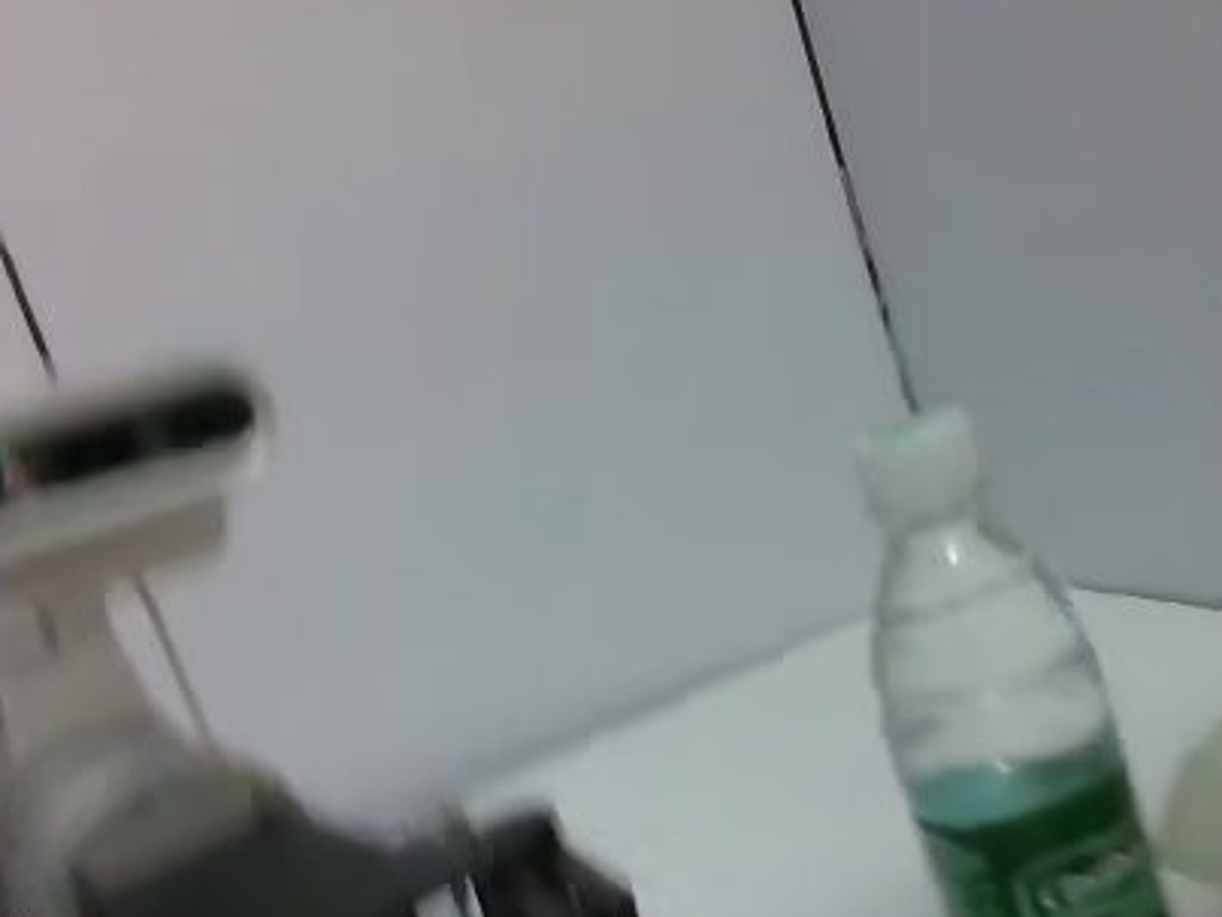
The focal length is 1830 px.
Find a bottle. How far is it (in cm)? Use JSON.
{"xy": [1002, 730], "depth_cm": 45.7}
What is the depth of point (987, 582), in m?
0.46
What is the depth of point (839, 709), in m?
0.86
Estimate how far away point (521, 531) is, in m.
0.93
